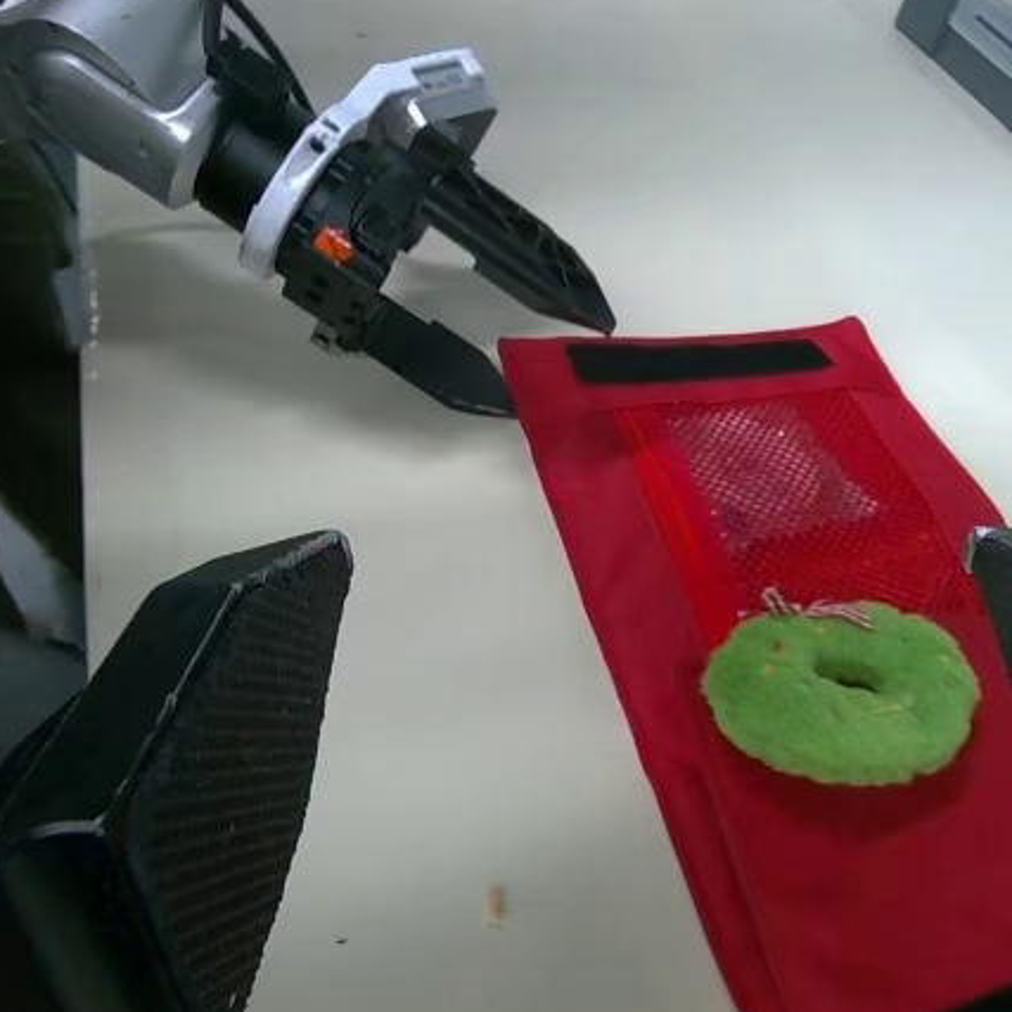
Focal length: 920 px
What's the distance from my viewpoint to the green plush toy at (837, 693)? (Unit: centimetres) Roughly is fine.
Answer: About 26 cm
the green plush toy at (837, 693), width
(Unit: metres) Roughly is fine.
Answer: About 0.08 m
